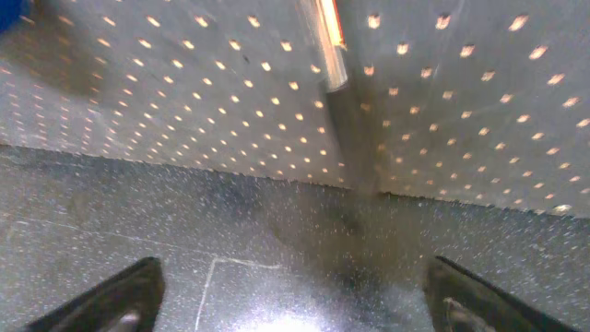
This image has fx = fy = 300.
Q: Does the pegboard at [172, 82] sit on the left-hand side of the gripper in this picture? Write 1 for yes and 0 for no.
A: 1
Q: Is the gripper going to be short of the pegboard at [172, 82] even after moving 23 cm in the direction it points? Write 1 for yes and 0 for no.
A: 0
Q: vertical offset, wrist-cam image, gripper line to the pegboard at [172, 82]
[cm] A rough figure will do.
A: 3 cm up
